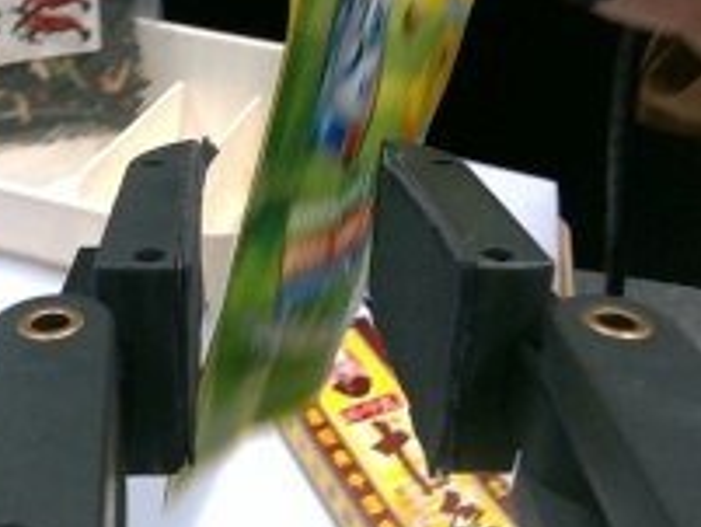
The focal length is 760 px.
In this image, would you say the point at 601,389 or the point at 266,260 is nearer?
the point at 601,389

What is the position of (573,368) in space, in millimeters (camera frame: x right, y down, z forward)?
(21, 10, 77)

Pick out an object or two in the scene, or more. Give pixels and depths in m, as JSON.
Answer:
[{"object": "white divided tray", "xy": [26, 197], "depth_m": 0.348}, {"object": "pouch", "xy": [322, 172], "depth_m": 0.134}]

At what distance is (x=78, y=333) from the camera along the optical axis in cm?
7.1

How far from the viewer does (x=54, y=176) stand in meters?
0.421

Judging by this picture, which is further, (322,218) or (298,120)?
(322,218)

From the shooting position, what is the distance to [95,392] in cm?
6.3

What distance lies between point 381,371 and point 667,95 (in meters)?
0.171

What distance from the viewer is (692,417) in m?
0.069

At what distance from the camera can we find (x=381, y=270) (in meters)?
0.115

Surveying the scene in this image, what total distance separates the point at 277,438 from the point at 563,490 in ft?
0.815

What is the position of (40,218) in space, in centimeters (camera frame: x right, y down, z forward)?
(-15.4, -2.2, 35.7)

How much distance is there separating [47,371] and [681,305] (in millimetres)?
1884

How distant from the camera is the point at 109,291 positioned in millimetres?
78

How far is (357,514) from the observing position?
274 millimetres

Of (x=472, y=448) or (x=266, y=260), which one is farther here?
(x=266, y=260)

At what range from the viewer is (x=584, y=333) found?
0.080 metres

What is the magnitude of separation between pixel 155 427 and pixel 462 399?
3.6cm
